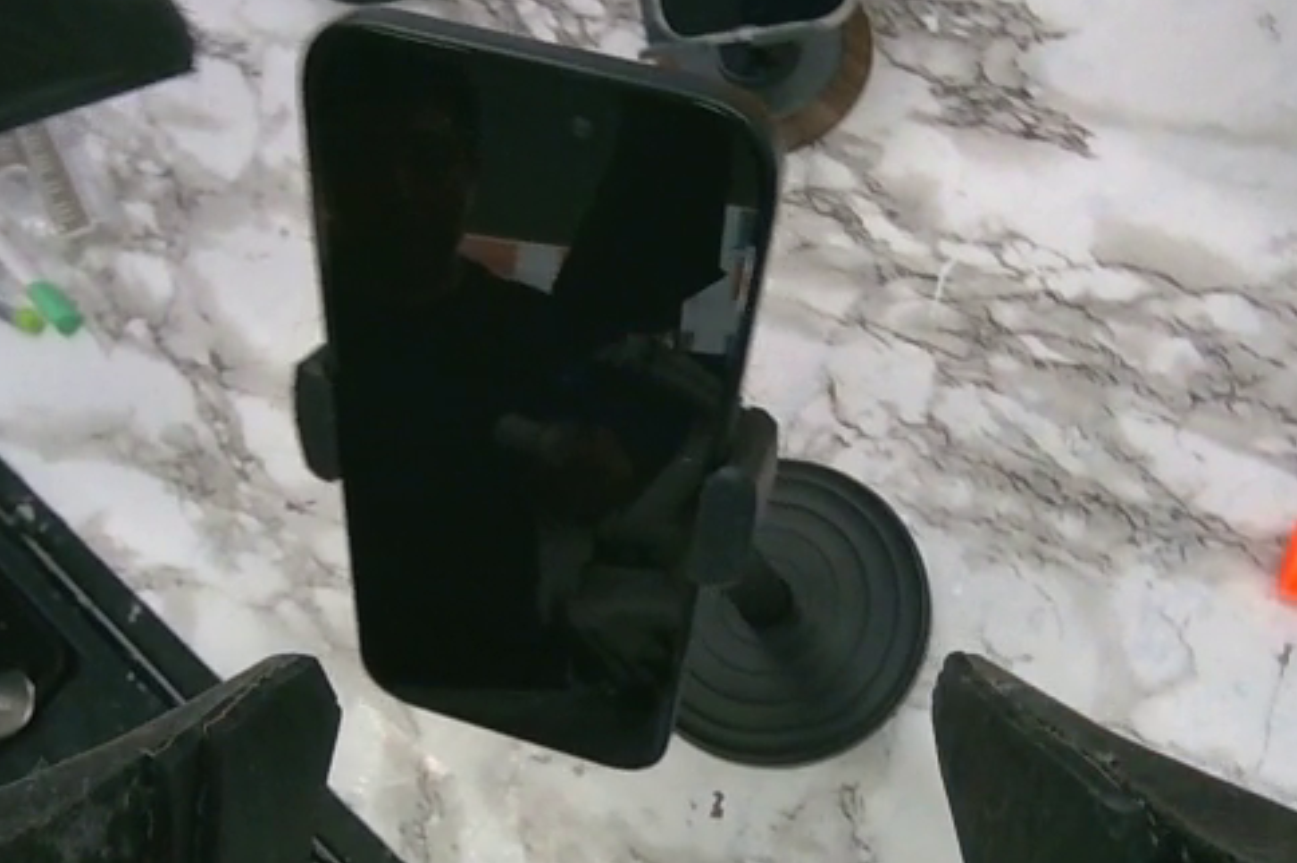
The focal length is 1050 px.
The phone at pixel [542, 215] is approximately 68 millimetres in width.
